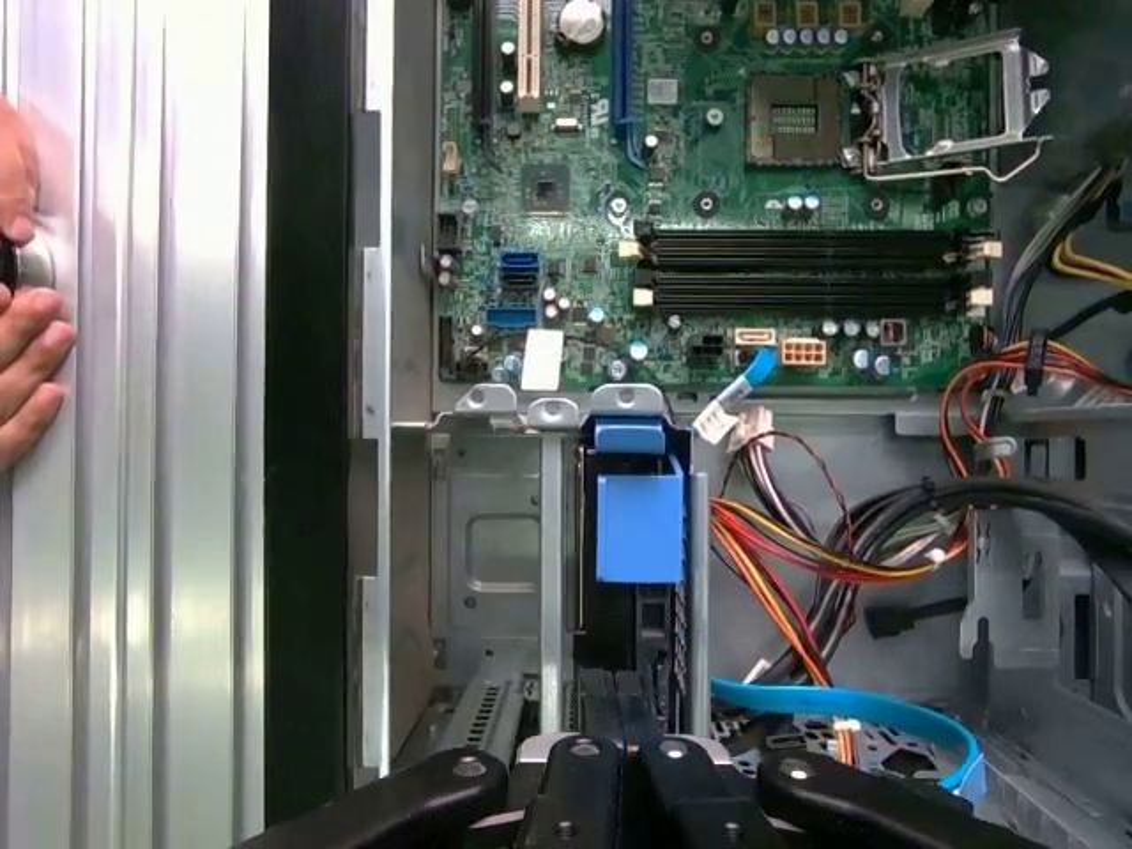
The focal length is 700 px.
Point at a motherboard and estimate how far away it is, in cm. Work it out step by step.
Pixel: (658, 193)
Edge pixels: (439, 195), (991, 195)
Size in the image = 991 − 439 = 552 px
Physical size ≈ 24.3 cm
Distance from the camera = focal length × physical size / size in the image = 700 × 24.3 / 552 = 30.8 cm
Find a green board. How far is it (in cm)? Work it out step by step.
Pixel: (685, 80)
Edge pixels: (441, 194), (987, 194)
Size in the image = 987 − 441 = 546 px
Physical size ≈ 24.1 cm
Distance from the camera = focal length × physical size / size in the image = 700 × 24.1 / 546 = 30.9 cm
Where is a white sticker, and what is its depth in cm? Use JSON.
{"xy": [543, 344], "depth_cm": 25.5}
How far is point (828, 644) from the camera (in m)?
0.254
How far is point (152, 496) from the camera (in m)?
0.335
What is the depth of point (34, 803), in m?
0.334
